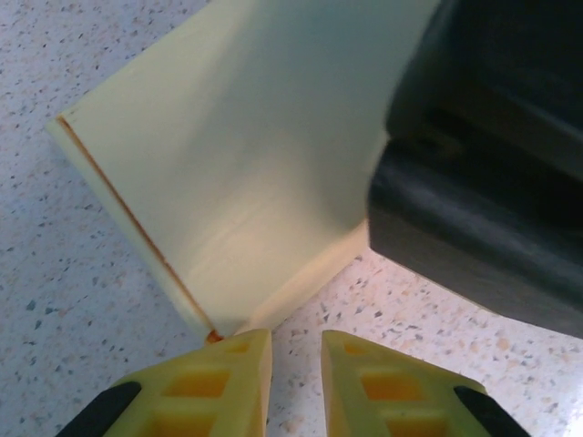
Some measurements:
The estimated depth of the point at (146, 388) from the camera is 62 mm.
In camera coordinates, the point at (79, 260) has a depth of 155 mm.
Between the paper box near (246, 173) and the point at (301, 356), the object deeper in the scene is the point at (301, 356).
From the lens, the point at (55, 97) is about 182 mm away.
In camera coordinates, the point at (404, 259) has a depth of 73 mm.
